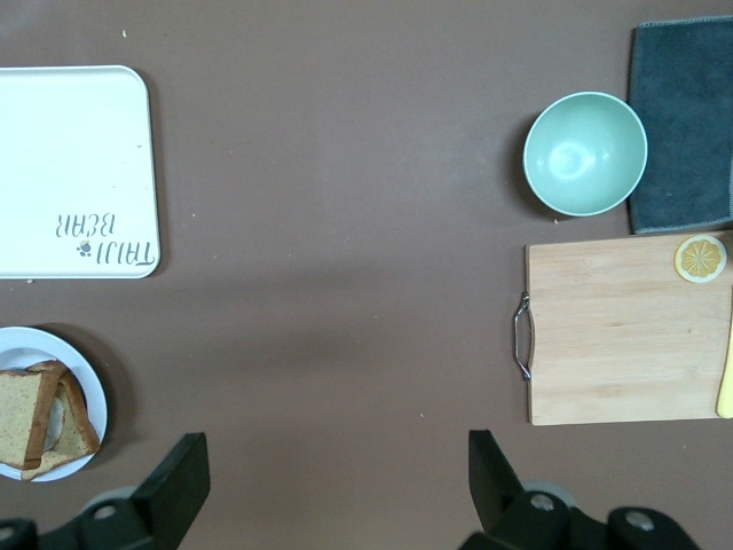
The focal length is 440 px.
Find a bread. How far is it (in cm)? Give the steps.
Location: (26, 390)
Edges: (33, 370), (33, 468)
Size in pixels = 468 - 370 = 98 px
Actual size: about 11.7 cm
Distance = focal length * actual size / size in pixels = 440 * 11.7 / 98 = 52.5 cm
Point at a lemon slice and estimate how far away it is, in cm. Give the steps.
Location: (701, 257)
Edges: (700, 235), (700, 282)
Size in pixels = 282 - 235 = 47 px
Actual size: about 5.7 cm
Distance = focal length * actual size / size in pixels = 440 * 5.7 / 47 = 53.4 cm
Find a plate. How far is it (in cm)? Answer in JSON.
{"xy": [26, 346], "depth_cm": 58.2}
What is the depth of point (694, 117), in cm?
51.8
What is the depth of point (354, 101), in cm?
54.0
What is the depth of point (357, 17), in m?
0.53
